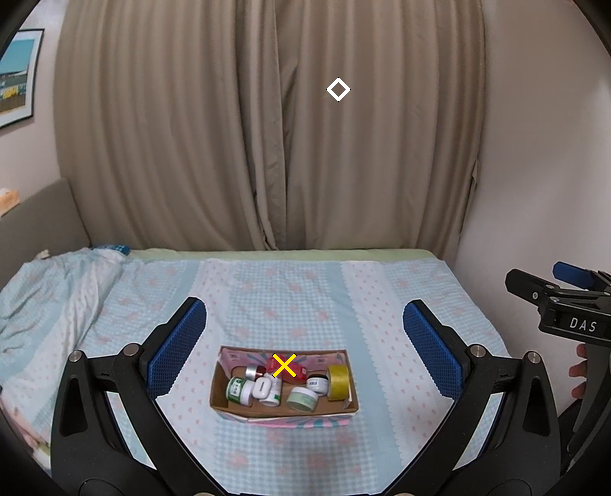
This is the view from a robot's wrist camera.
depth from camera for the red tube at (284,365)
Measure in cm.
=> 52.3 cm
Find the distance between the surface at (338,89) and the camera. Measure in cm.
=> 71.1 cm
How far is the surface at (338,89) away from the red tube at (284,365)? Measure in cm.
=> 88.3 cm
